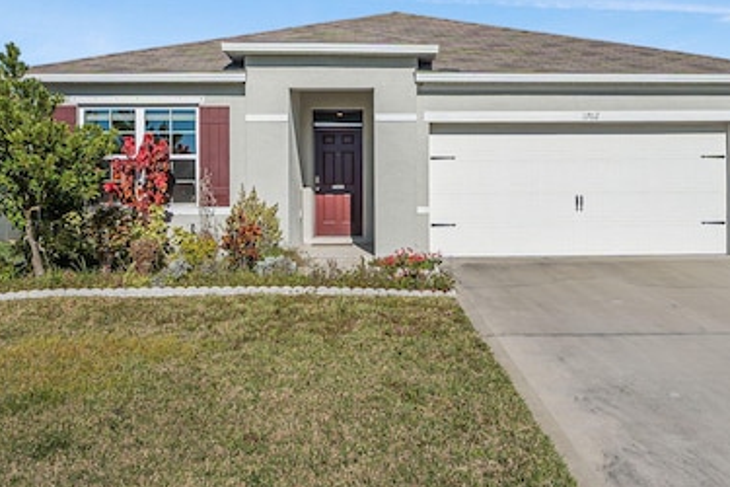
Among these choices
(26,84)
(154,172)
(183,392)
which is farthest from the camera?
(154,172)

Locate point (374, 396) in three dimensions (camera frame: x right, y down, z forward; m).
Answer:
(0.07, 1.08, 4.76)

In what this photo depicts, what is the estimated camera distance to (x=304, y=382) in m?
5.06

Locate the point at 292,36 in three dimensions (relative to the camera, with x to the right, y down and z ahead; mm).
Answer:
(-1238, -3585, 10987)

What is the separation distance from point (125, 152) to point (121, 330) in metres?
3.95

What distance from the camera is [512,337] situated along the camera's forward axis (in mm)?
6341

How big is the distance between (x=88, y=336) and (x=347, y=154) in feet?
22.9

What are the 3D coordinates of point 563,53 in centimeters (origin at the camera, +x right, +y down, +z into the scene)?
(369, -353, 1171)

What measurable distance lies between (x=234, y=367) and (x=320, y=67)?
609cm

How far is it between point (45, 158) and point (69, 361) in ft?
11.1

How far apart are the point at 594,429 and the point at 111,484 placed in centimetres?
288

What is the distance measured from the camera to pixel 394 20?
1366 cm

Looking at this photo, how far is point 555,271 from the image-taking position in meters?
9.49

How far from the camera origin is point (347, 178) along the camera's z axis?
12.6 m

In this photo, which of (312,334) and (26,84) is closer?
(312,334)

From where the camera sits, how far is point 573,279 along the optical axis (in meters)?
8.95

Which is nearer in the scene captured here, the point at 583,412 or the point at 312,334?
the point at 583,412

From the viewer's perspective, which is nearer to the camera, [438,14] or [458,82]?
[458,82]

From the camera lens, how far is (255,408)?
4.58 metres

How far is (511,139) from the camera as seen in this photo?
10696 mm

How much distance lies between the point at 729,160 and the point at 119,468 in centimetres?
1056

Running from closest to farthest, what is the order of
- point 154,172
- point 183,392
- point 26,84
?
point 183,392
point 26,84
point 154,172

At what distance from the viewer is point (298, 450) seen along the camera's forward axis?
392 cm
